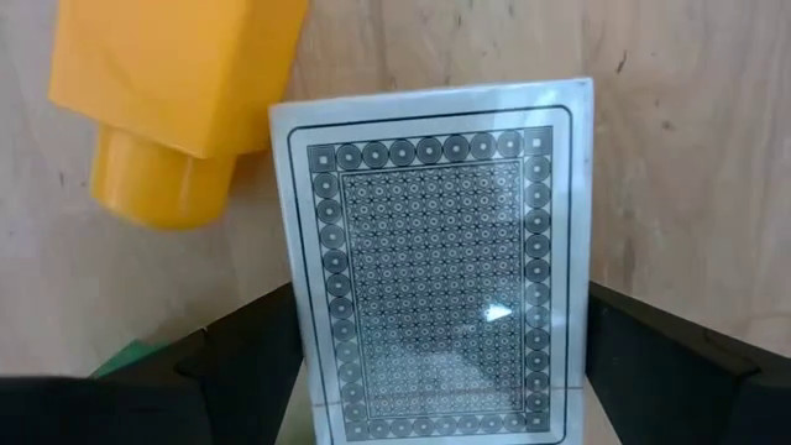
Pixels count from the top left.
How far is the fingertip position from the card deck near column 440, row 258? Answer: approximately 0.025 meters
